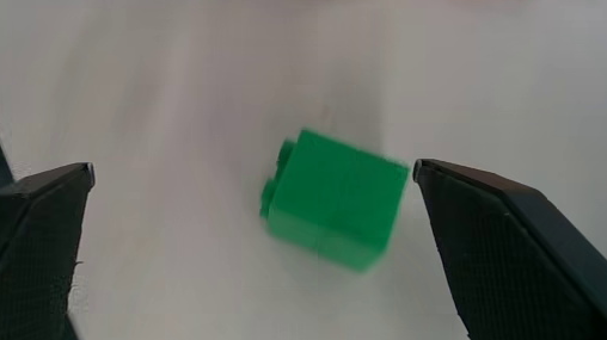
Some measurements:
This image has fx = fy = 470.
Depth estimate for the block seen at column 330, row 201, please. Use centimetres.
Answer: approx. 15.0 centimetres
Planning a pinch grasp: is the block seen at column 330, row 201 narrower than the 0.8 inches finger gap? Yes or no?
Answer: no
